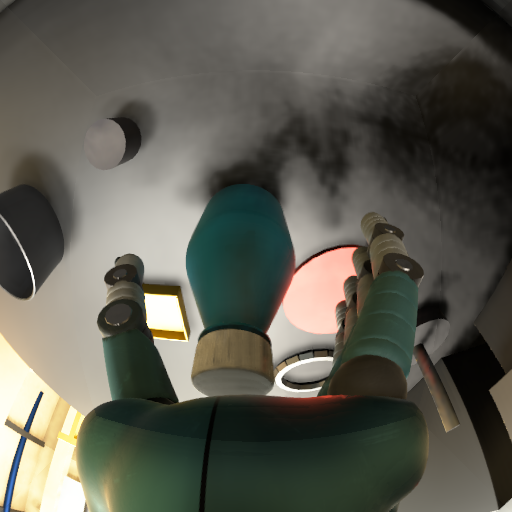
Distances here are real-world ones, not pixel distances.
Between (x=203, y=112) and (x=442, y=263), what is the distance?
29.2 cm

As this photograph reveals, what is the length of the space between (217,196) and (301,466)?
0.159 m

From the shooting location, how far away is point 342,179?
17.3cm

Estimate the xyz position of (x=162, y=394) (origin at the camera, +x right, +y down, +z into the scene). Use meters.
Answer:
(-0.031, 0.046, 0.066)

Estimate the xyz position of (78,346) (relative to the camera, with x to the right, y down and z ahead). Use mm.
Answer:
(-307, 157, 308)

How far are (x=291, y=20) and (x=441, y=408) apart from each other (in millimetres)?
411

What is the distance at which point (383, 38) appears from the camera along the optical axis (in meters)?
0.106

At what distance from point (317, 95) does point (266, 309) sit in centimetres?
14.9

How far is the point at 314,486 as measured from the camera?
1.9 cm

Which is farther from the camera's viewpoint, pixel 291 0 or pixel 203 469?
pixel 291 0

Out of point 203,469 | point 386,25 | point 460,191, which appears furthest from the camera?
point 460,191

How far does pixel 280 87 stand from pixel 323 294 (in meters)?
0.190

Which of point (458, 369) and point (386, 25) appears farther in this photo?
point (458, 369)

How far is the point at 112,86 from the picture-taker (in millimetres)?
126

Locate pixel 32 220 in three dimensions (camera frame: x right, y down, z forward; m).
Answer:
(-0.208, -0.033, 0.148)

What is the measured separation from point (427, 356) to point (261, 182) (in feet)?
1.014

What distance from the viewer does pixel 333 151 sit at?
161 millimetres

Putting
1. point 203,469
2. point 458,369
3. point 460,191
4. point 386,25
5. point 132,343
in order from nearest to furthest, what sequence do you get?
point 203,469, point 132,343, point 386,25, point 460,191, point 458,369

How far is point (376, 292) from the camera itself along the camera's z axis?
66mm

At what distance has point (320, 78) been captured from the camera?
5.16 inches

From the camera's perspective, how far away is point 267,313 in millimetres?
98

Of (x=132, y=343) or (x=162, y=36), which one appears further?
(x=162, y=36)

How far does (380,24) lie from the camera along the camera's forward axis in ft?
0.326
